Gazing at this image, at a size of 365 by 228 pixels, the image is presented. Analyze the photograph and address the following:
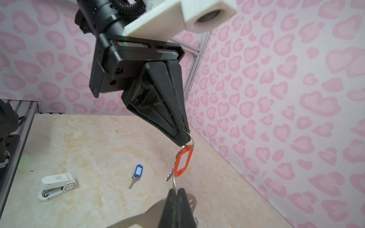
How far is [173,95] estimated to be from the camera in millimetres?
136

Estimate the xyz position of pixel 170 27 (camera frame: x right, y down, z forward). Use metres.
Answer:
(-0.011, -0.071, 0.123)

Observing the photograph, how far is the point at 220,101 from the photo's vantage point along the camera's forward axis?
0.758 metres

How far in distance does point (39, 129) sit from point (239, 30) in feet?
2.978

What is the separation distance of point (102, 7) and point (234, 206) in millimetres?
568

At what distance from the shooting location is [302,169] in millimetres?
498

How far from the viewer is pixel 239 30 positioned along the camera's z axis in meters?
0.700

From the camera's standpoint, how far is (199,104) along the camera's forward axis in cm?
86.9

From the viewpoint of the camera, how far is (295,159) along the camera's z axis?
1.687 ft

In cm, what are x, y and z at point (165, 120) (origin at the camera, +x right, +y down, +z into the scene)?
(-2.0, 0.7, 15.6)

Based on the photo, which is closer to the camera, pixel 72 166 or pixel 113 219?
pixel 113 219

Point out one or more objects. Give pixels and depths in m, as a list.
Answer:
- orange-tagged key (183, 162): 0.155 m

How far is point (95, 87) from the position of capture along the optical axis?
0.432ft

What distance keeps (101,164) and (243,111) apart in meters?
0.610

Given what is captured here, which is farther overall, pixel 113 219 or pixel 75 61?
pixel 75 61

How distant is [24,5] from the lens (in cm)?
42.3

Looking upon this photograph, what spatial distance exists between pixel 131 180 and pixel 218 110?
54.1 centimetres

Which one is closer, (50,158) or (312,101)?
(50,158)
